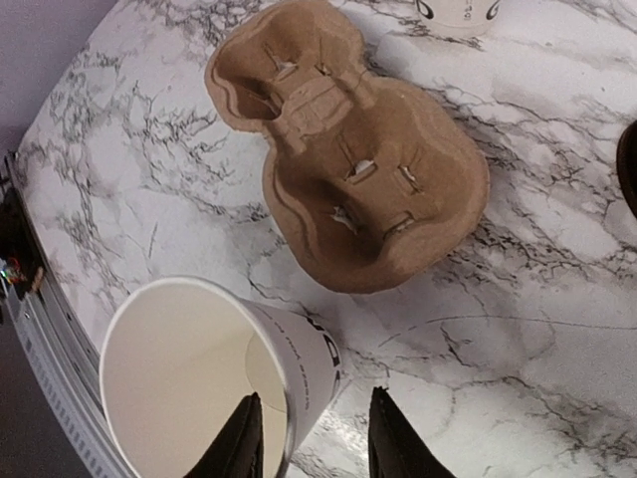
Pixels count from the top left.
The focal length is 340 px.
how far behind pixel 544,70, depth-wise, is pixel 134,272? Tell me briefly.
Around 7.7 cm, I think.
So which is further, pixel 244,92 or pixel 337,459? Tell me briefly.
It would be pixel 244,92.
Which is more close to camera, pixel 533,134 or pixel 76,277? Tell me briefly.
Pixel 533,134 is closer.
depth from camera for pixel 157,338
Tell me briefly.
Around 13.0 cm.
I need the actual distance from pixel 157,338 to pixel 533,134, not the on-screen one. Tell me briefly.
Somewhere around 23.7 cm.
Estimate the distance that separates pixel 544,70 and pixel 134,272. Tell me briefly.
It comes to 35.4 cm.
